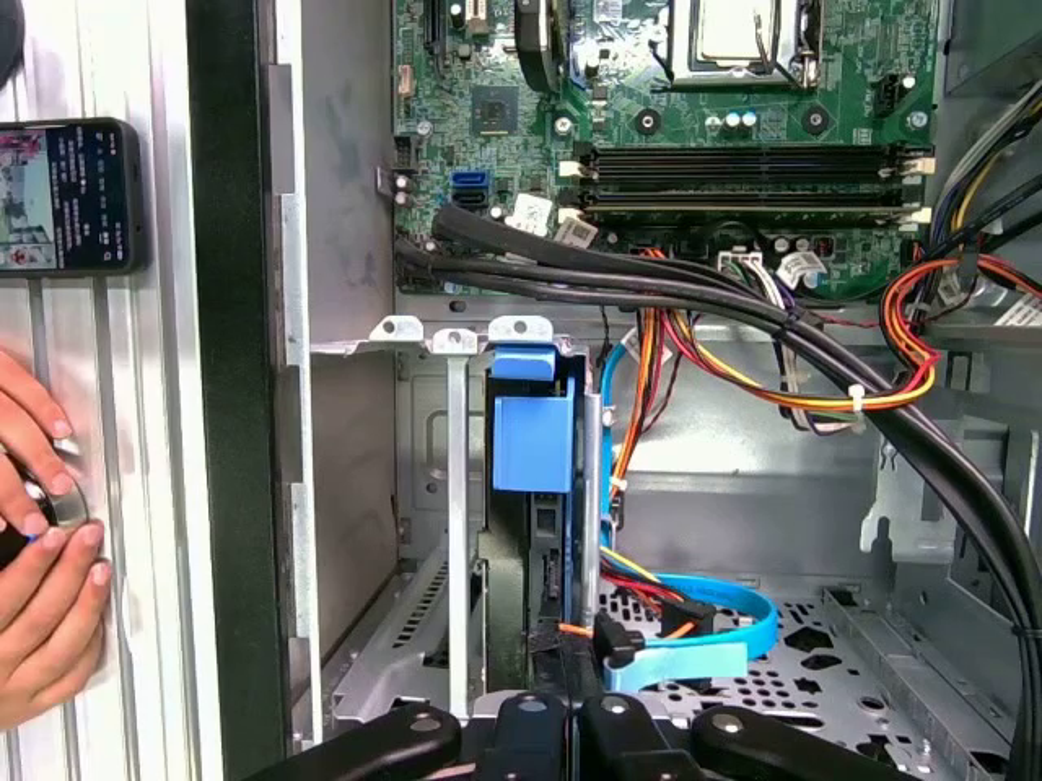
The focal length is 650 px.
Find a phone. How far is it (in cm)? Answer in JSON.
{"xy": [72, 196], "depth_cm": 33.4}
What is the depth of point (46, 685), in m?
0.349
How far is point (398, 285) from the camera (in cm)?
31.6
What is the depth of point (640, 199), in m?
0.291
